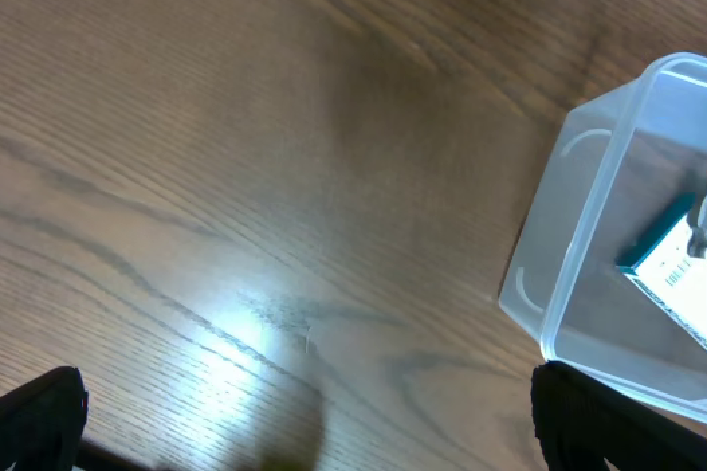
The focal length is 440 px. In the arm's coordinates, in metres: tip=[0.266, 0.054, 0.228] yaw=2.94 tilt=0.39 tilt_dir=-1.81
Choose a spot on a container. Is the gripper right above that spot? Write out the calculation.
Container: pixel (645, 140)
Where the gripper would land: (317, 254)
Offset right in the image: about 0.246 m
Offset up in the image: about 0.089 m
Image right, in the arm's axes = (cos(yaw), sin(yaw)) = (cos(2.94), sin(2.94)) = (-0.980, 0.200)
Image up, in the arm's axes = (-sin(yaw), cos(yaw)) = (-0.200, -0.980)
Move = offset right * image right + offset up * image up = 0.246 * (-0.980, 0.200) + 0.089 * (-0.200, -0.980) = (-0.259, -0.038) m
New position = tip + move = (0.266, 0.054) + (-0.259, -0.038) = (0.007, 0.016) m
Length of the move = sqrt((-0.259)^2 + (-0.038)^2) = 0.262 m
Lined up (within 0.02 m)? 0.262 >= 0.02, so no
